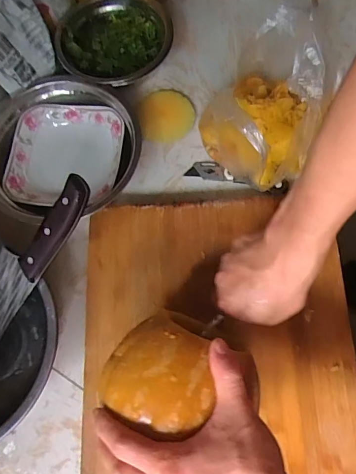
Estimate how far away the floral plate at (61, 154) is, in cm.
54.4
